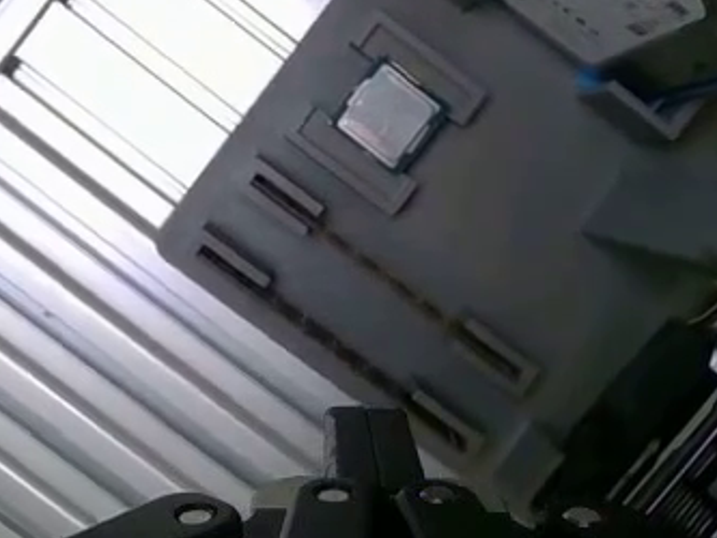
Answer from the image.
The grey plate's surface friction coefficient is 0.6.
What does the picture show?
A black gripper in front of a grey plate that holds a silver processor-like chip and two long thin parts in slotted holders.
does the camera sit more than 200 mm from the grey plastic holder at (476, 237)
yes
Between the spot at pixel (640, 498) and the spot at pixel (188, 306), which is at greater depth?
the spot at pixel (188, 306)
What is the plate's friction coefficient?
The plate's friction coefficient is 0.6.
What's the distance from my viewpoint to the spot at pixel (220, 377) (millimetres)?
373 mm
So how far away from us is the spot at pixel (156, 91) in this picture (millimetres)?
354 mm
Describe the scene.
A grey fixture plate holds a square, silver metal-topped chip between raised brackets, with two pairs of slotted holders nearby. A black gripper reaches in from the bottom edge. Pale ridged material and a bright area with thin dark bars lie to the left.
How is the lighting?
It is uneven, with the upper left overexposed and the grey plate much dimmer.
